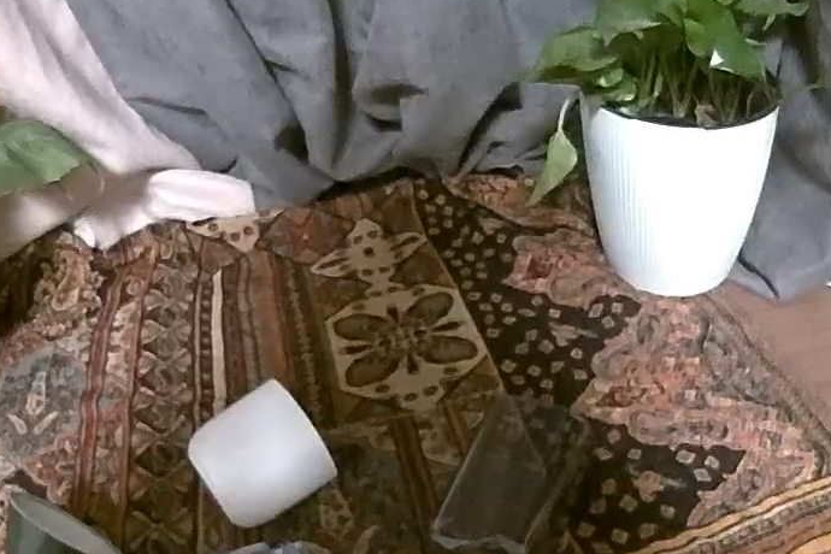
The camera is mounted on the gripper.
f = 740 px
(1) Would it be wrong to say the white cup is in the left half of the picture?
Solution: no
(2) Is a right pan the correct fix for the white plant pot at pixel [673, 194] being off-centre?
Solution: yes
